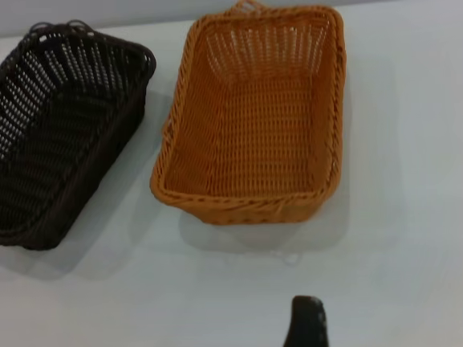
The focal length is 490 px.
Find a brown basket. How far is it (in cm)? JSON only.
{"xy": [257, 121], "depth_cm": 63.4}
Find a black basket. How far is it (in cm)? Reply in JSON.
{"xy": [67, 133], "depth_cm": 67.6}
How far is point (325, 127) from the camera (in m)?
0.52
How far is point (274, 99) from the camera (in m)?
0.65
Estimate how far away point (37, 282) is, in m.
0.57
